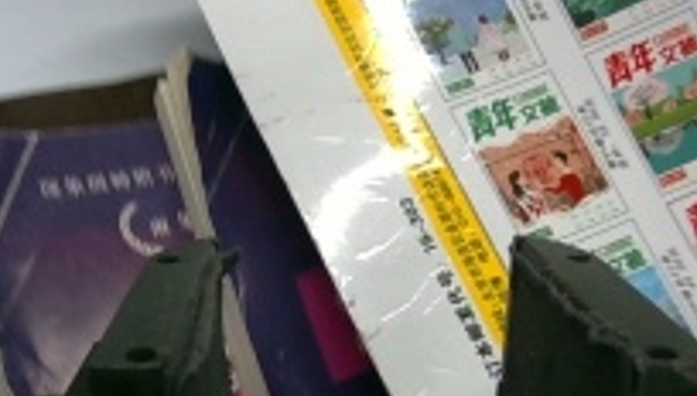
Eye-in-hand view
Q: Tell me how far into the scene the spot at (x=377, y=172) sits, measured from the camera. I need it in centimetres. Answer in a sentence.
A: It's about 16.1 cm away.
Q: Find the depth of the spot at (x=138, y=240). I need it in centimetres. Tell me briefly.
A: 15.4 cm or so.
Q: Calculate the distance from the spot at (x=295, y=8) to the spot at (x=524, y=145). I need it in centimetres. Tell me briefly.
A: ~6.0 cm
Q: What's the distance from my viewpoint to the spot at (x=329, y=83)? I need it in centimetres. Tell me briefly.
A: Approximately 16.5 cm.
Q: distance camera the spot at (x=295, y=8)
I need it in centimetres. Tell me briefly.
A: 16.8 cm.
